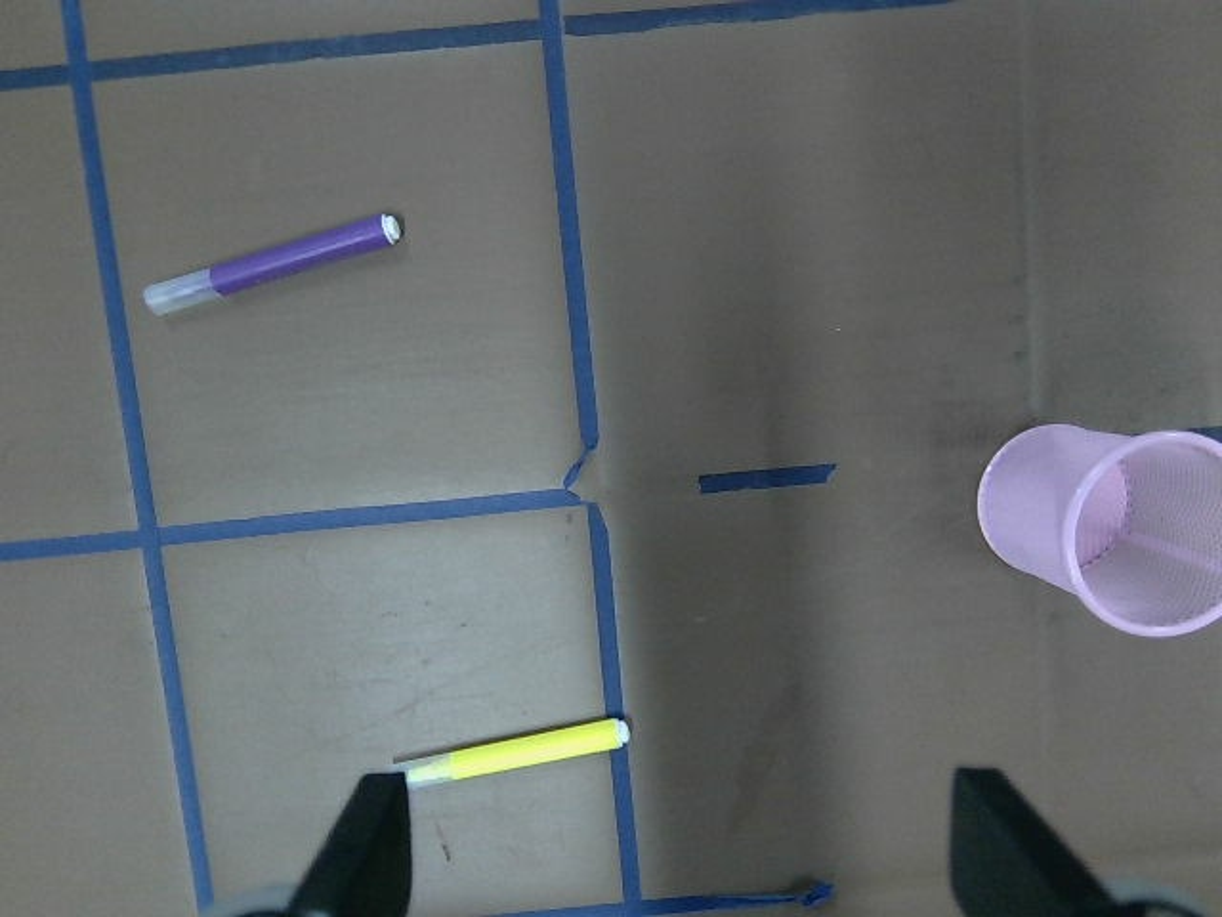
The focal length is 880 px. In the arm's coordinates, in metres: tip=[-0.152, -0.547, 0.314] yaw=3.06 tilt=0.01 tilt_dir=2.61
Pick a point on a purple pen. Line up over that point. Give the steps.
Purple pen: pixel (371, 234)
Going straight down, the gripper lands at: (633, 503)
Error right in the image ≈ -0.132 m
Error up in the image ≈ 0.142 m
Image right, in the arm's axes = (cos(yaw), sin(yaw)) = (cos(3.06), sin(3.06)) = (-0.997, 0.082)
Image up, in the arm's axes = (-sin(yaw), cos(yaw)) = (-0.082, -0.997)
Move = error right * image right + error up * image up = -0.132 * (-0.997, 0.082) + 0.142 * (-0.082, -0.997) = (0.120, -0.152) m
Goal = tip + move = (-0.152, -0.547) + (0.120, -0.152) = (-0.032, -0.699) m
Distance to move = sqrt(0.120^2 + (-0.152)^2) = 0.194 m
Already lined up (within 0.02 m)? 0.194 >= 0.02, so no
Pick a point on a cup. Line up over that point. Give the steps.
Cup: pixel (1110, 516)
Going straight down, the gripper lands at: (633, 503)
Error right in the image ≈ 0.256 m
Error up in the image ≈ -0.009 m
Image right, in the arm's axes = (cos(yaw), sin(yaw)) = (cos(3.06), sin(3.06)) = (-0.997, 0.082)
Image up, in the arm's axes = (-sin(yaw), cos(yaw)) = (-0.082, -0.997)
Move = error right * image right + error up * image up = 0.256 * (-0.997, 0.082) + (-0.009) * (-0.082, -0.997) = (-0.254, 0.030) m
Goal = tip + move = (-0.152, -0.547) + (-0.254, 0.030) = (-0.406, -0.517) m
Distance to move = sqrt((-0.254)^2 + 0.030^2) = 0.256 m
Already lined up (within 0.02 m)? 0.256 >= 0.02, so no
